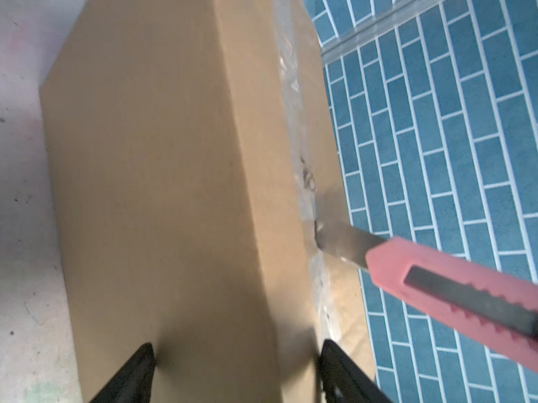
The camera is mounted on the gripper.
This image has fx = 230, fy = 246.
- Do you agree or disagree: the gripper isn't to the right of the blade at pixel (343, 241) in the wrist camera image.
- agree
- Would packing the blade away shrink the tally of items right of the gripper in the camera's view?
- yes
